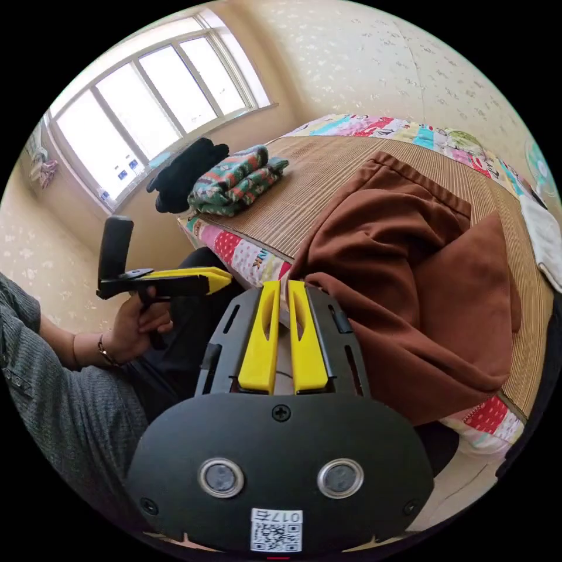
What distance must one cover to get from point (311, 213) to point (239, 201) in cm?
20.3

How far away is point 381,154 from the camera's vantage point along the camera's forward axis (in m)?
0.22

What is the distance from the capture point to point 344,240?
0.17m

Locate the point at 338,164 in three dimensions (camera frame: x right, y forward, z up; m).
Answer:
(0.187, 0.414, 0.382)

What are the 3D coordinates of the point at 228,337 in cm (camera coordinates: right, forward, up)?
(-2.5, 7.6, -2.5)

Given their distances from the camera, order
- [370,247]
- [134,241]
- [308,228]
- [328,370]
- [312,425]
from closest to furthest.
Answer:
[312,425] < [328,370] < [370,247] < [308,228] < [134,241]

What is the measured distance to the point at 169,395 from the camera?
0.22 meters

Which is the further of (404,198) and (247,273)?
(247,273)

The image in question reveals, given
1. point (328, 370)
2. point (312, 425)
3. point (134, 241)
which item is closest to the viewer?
point (312, 425)

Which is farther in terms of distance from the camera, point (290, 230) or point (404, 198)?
point (290, 230)

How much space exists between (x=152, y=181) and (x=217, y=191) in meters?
0.38

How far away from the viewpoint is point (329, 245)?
0.18 m

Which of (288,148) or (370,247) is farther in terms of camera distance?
(288,148)

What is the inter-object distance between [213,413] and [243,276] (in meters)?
0.33

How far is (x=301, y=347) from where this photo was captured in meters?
0.07

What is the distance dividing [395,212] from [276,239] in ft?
0.71

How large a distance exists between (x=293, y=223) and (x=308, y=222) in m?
0.03

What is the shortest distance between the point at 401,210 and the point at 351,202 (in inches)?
2.82

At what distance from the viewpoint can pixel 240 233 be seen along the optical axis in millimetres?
379

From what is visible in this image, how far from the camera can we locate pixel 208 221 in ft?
1.60

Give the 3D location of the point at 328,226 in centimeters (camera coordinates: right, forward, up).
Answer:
(5.9, 18.5, 7.2)

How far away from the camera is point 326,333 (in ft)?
0.26

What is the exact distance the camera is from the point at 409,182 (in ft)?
0.65
